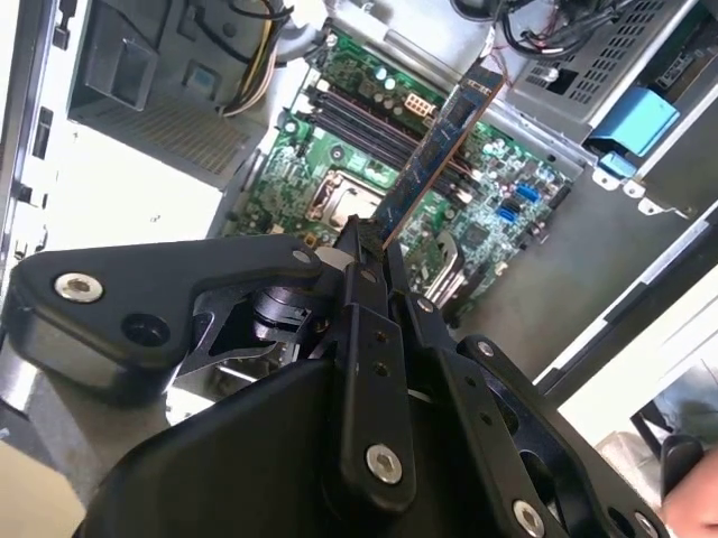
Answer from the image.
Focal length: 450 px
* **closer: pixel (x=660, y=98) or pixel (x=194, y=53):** pixel (x=660, y=98)
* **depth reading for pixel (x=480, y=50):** 35.0 cm
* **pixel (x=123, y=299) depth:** 7.0 cm
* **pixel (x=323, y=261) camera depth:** 12.3 cm
